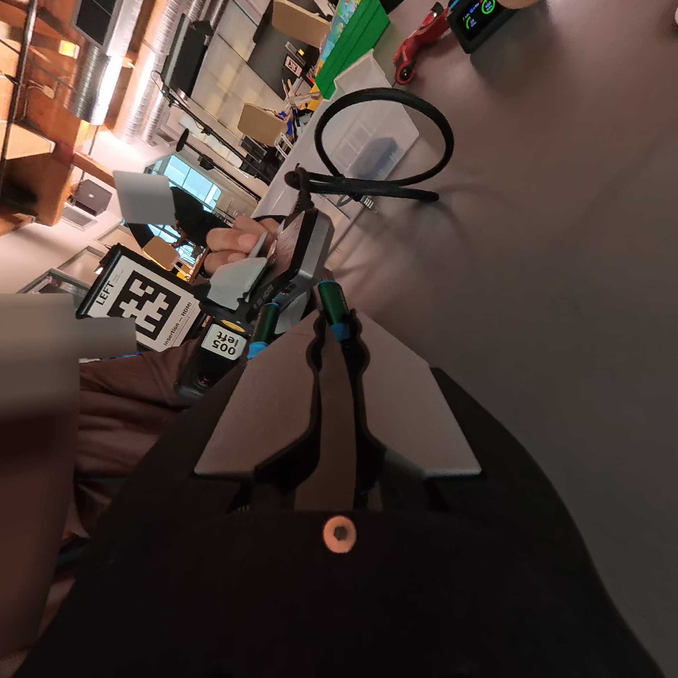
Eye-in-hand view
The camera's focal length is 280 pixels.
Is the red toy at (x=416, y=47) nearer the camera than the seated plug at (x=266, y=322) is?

no

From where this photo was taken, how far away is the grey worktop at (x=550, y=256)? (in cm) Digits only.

16.0

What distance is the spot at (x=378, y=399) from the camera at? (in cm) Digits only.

8.2

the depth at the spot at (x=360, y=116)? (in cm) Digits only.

33.2

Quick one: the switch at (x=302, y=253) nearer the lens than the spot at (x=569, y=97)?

yes

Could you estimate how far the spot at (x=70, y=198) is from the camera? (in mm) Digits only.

4727

